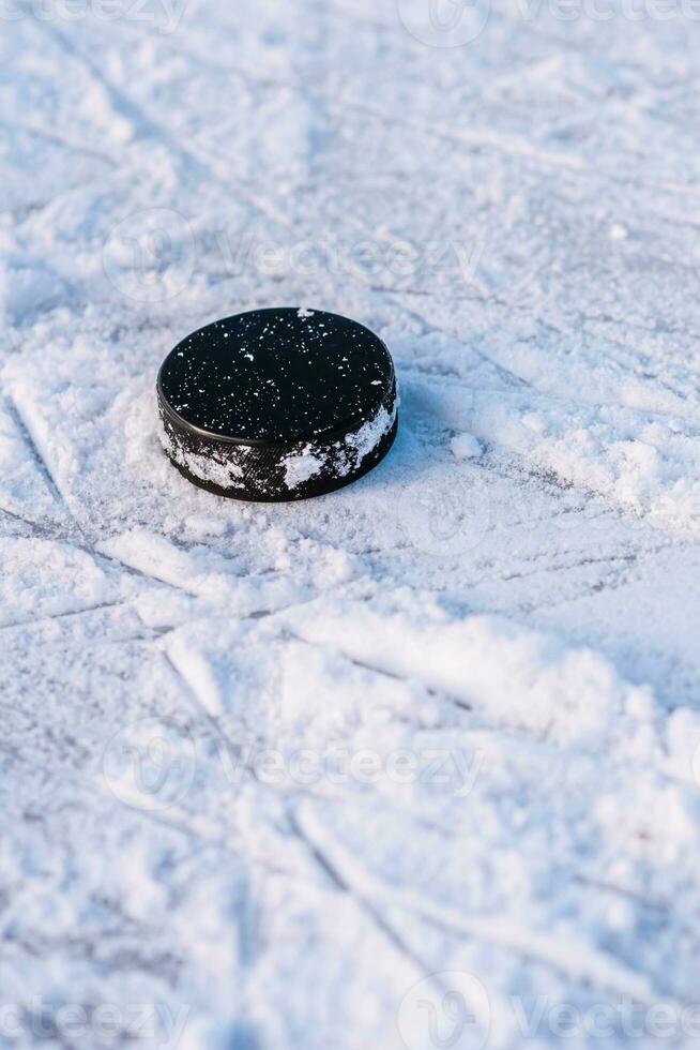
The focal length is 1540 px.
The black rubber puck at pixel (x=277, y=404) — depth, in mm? ~487 millimetres
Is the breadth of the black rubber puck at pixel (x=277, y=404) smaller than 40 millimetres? no
